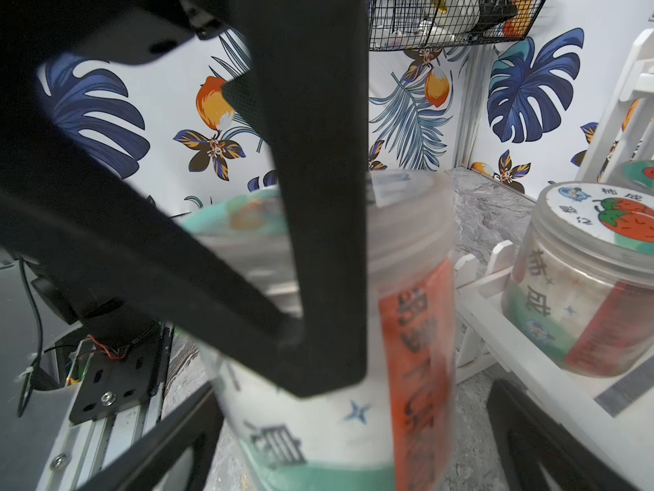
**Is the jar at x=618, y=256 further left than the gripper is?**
no

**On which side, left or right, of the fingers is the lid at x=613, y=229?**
Right!

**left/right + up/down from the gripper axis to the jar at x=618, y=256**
Move the gripper 0.125 meters right and 0.022 meters up.

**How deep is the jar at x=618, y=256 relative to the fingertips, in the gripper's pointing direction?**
0.054 meters from the fingertips.

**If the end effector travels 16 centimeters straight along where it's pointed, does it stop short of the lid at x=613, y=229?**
no

